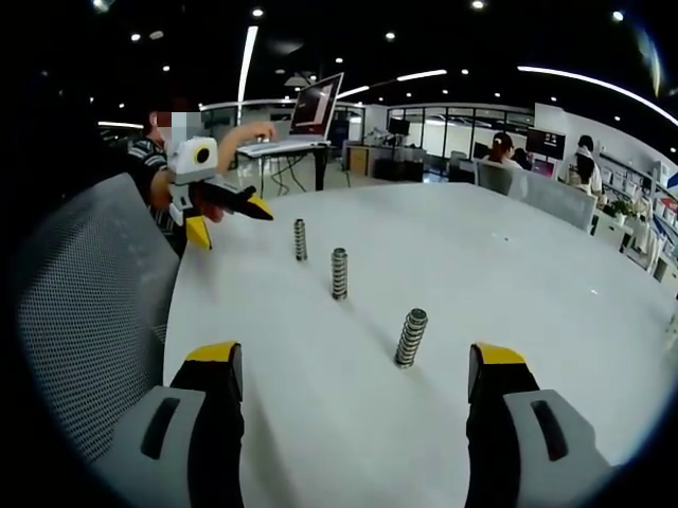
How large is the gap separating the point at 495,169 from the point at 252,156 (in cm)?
177.1

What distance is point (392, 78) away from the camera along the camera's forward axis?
4.001m

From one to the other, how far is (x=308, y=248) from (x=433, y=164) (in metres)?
5.435

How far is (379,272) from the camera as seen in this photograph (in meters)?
0.290

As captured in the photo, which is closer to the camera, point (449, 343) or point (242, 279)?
point (449, 343)

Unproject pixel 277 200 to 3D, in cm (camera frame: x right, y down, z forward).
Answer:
(-19.9, -14.1, 59.9)

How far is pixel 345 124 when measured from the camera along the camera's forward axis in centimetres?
510.1

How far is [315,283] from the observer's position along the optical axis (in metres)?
0.267

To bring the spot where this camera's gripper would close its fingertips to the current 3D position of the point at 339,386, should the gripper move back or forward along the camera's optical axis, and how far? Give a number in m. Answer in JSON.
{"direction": "forward", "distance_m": 0.021}

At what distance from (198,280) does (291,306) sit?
14.7cm

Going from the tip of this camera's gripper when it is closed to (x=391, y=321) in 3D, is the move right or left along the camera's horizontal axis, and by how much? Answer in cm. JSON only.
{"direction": "right", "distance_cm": 3.9}

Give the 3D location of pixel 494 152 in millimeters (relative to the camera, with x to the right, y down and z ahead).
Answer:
(1244, -832, 1480)

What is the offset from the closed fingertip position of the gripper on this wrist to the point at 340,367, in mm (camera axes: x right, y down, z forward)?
(-10, 33, 38)

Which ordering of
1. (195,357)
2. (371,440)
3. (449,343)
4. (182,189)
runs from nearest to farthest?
1. (195,357)
2. (371,440)
3. (449,343)
4. (182,189)

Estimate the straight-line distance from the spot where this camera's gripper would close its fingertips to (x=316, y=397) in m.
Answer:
0.054

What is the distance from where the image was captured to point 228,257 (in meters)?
0.313

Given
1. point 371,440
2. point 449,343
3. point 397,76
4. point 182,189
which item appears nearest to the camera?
point 371,440

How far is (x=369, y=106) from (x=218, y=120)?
392.6 centimetres

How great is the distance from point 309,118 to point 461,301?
2.553ft

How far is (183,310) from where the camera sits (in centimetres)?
20.3

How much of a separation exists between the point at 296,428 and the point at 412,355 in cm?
10.4

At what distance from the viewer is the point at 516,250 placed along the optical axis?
36.6 centimetres

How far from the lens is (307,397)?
137 millimetres

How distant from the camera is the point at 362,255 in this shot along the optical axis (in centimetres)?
33.0

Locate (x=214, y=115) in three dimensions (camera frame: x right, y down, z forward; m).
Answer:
(-3.424, -3.469, 4.247)

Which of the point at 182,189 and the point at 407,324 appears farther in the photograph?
the point at 182,189

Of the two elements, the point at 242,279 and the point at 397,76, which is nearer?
the point at 242,279
